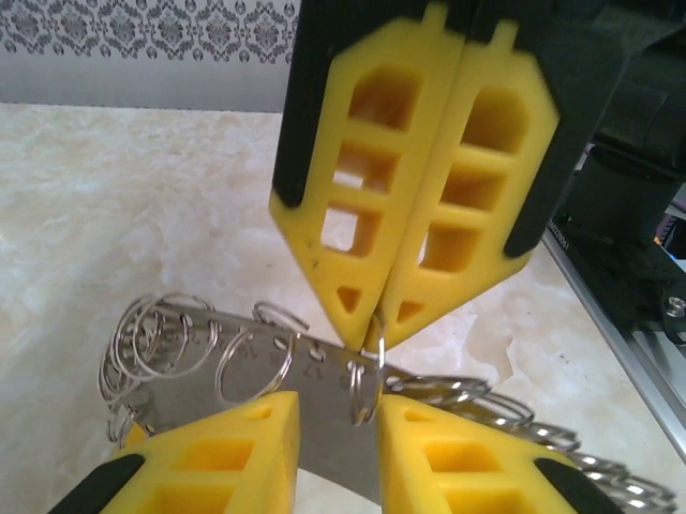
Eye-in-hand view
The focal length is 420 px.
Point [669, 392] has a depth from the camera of 9.0 in.
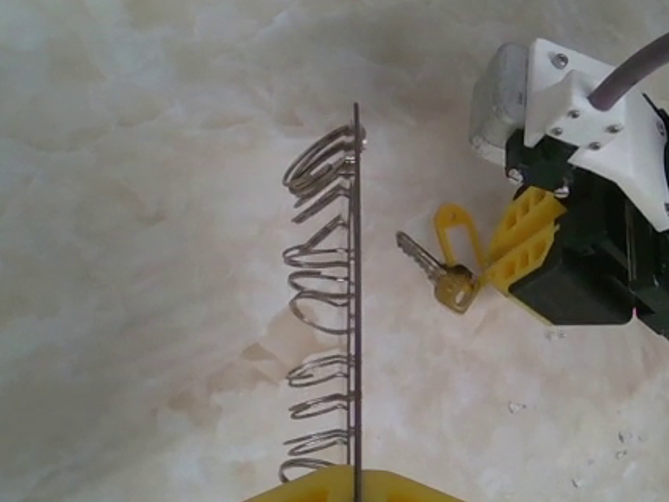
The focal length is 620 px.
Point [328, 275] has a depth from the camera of 11.5 in.
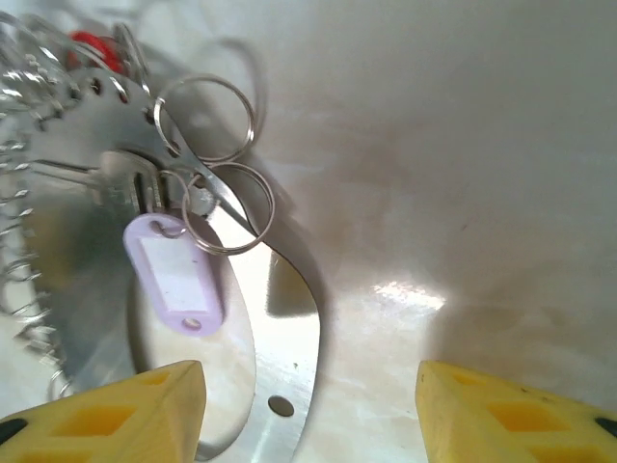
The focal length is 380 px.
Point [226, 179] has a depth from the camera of 4.1 in.
